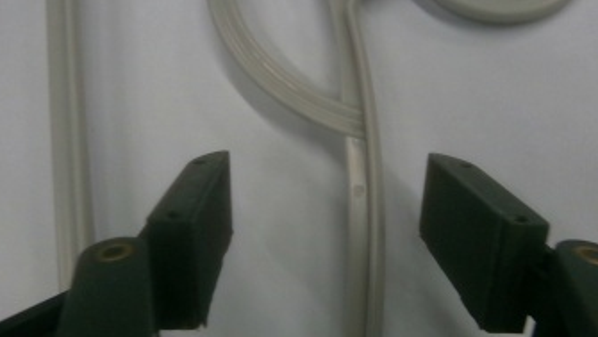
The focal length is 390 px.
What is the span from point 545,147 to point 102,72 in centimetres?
15.5

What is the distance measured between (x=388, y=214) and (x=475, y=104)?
0.05 m

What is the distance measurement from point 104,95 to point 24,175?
0.04 meters

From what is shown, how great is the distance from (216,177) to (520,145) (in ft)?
0.31

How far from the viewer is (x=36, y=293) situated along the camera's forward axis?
4.82 inches

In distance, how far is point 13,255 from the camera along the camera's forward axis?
12.7cm

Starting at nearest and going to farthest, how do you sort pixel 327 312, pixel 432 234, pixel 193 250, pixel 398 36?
1. pixel 193 250
2. pixel 432 234
3. pixel 327 312
4. pixel 398 36

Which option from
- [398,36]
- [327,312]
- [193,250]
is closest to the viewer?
[193,250]

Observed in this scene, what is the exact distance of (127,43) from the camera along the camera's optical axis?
5.73 inches

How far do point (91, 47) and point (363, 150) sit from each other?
112 millimetres

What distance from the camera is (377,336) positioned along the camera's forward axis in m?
0.11

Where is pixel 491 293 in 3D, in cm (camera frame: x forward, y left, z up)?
(7.2, -3.5, -2.3)

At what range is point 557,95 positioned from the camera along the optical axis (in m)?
0.12

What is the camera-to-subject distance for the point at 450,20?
0.14 meters

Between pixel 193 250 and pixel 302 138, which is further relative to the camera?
pixel 302 138

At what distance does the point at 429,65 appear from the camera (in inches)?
5.17

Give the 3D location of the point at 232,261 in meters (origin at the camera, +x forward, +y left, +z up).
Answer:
(0.120, 0.020, -0.028)

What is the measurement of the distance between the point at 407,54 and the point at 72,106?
122mm

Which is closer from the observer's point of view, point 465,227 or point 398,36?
point 465,227

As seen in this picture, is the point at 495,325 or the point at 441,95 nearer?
the point at 495,325

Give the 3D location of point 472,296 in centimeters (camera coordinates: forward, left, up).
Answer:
(7.7, -3.4, -2.5)

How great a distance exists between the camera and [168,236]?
65mm

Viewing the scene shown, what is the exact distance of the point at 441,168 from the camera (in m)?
0.09
